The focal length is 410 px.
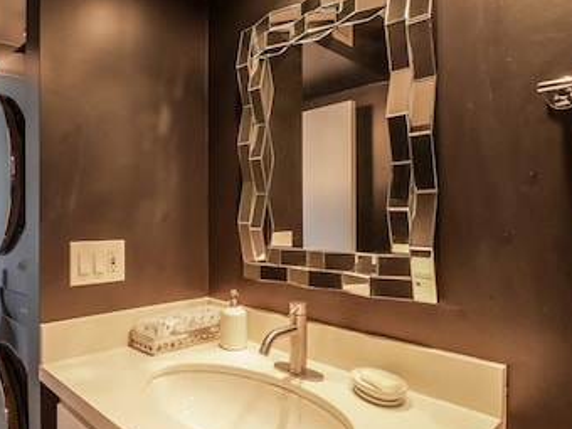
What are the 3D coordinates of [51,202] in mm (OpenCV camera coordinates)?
(-669, -33, 1053)

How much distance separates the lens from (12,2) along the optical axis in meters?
1.41

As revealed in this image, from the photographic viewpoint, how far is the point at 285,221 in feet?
4.17

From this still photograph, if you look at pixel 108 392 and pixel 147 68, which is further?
pixel 147 68

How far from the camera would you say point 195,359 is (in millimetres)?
1126

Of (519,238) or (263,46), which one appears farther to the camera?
(263,46)

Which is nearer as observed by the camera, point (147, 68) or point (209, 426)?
point (209, 426)

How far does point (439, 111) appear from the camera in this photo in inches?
39.5

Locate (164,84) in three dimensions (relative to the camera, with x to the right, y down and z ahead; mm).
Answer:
(-426, -443, 1337)

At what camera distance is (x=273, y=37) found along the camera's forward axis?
4.15 feet

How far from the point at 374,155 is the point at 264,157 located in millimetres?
366

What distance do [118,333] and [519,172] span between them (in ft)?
3.67

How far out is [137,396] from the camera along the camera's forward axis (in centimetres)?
89

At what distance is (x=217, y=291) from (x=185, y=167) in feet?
1.52

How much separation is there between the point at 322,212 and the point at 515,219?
0.46 meters

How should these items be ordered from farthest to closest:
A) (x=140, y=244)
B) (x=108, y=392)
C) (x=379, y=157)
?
(x=140, y=244)
(x=379, y=157)
(x=108, y=392)

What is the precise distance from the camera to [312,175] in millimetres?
1218

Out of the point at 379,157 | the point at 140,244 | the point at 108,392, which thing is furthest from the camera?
the point at 140,244

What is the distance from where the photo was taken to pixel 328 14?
1.15m

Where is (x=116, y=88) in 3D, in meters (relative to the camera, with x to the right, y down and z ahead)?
(-0.53, -0.39, 1.20)

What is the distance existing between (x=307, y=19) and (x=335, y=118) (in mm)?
304

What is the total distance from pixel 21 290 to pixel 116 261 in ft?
1.12

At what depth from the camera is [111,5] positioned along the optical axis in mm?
1186
